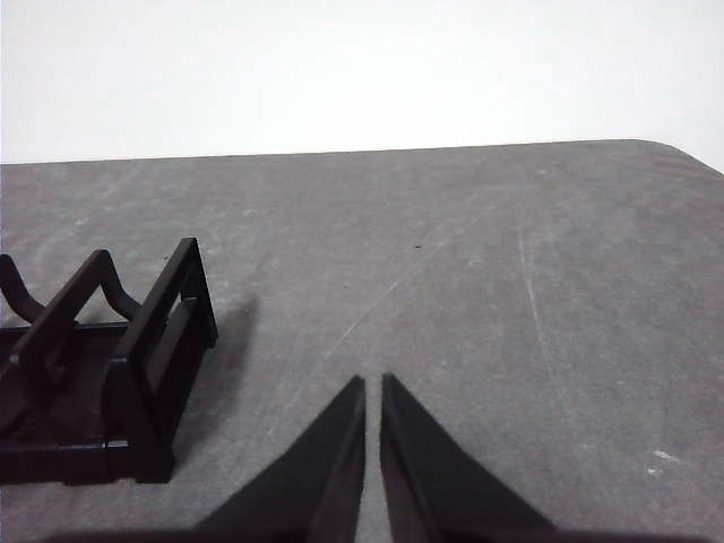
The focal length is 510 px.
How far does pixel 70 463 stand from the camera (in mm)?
250

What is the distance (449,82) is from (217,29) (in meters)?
0.301

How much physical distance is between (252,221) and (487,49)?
0.386 metres

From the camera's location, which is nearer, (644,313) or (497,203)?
(644,313)

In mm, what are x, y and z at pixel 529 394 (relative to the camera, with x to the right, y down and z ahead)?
(94, 73, 302)

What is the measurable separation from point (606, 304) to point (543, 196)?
0.210 metres

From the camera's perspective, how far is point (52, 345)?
24.7 centimetres

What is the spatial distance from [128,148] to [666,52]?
731 millimetres

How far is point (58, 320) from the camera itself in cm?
25.6

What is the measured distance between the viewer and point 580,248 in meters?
0.456

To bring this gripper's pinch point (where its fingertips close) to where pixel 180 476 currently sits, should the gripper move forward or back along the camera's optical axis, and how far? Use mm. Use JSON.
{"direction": "forward", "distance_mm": 135}

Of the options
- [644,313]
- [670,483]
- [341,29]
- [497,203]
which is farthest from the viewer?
[341,29]

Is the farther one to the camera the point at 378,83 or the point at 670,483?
the point at 378,83

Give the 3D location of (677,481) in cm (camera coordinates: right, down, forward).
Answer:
(14.9, 10.3, 24.9)

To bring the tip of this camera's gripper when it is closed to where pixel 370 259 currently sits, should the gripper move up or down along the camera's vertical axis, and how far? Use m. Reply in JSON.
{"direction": "up", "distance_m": 0.039}

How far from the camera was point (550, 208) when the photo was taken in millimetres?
532

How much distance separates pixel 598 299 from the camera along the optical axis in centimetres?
38.6

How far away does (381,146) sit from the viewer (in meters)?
0.717

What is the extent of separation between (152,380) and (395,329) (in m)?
0.164

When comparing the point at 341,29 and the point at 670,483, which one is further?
the point at 341,29

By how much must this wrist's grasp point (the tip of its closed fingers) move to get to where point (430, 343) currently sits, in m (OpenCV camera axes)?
(0.039, 0.020, 0.222)

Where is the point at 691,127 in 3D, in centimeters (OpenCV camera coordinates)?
(45.5, -20.3, 72.7)

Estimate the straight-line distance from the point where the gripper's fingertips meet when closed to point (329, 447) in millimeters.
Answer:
38

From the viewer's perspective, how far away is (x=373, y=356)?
0.334 m

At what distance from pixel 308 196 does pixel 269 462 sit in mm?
359

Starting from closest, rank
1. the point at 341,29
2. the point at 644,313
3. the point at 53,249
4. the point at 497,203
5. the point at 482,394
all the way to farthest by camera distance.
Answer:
the point at 482,394 → the point at 644,313 → the point at 53,249 → the point at 497,203 → the point at 341,29

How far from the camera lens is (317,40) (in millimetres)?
645
